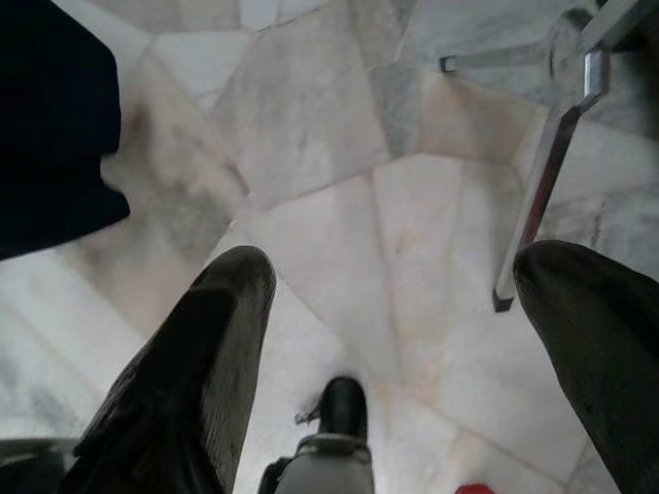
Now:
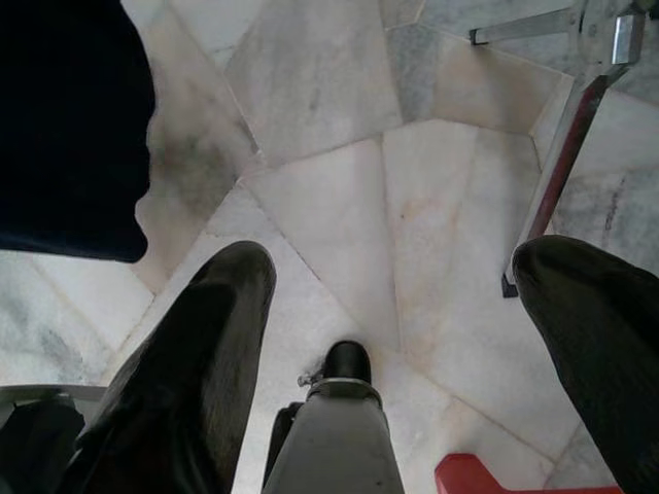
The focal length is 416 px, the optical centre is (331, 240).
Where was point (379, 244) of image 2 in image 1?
[376, 279]
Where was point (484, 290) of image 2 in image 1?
[482, 319]
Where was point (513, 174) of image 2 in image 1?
[500, 203]
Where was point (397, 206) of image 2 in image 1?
[391, 240]
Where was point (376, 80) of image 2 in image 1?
[362, 119]
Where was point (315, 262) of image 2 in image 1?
[314, 302]
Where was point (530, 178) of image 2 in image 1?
[517, 206]
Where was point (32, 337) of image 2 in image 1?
[22, 399]
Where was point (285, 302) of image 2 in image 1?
[286, 343]
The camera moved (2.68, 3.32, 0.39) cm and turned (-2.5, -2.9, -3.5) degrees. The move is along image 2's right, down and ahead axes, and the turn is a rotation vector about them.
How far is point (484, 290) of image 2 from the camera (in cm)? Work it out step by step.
Match in image 1: (482, 319)
Lens distortion: small
Without the rotation = (482, 319) rotated by (2.5, 2.9, 3.5) degrees = (500, 311)
Parallax in y = 311 - 290 = 21 px
Pixels from centre = 311 - 240 = 71 px
Depth = (focal length * move down - pixels from centre * move ahead) / parallax = (416 * 3.32 - 71 * 0.39) / 21 = (1381.12 - 27.69) / 21 = 1353.43 / 21 = 64.4 cm
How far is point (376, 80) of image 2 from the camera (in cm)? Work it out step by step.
Match in image 1: (362, 119)
Lens distortion: small
Without the rotation = (362, 119) rotated by (2.5, 2.9, 3.5) degrees = (392, 101)
Parallax in y = 101 - 80 = 21 px
Pixels from centre = 101 - 240 = -139 px
Depth = (focal length * move down - pixels from centre * move ahead) / parallax = (416 * 3.32 - (-139) * 0.39) / 21 = (1381.12 - (-54.21)) / 21 = 1435.33 / 21 = 68.3 cm
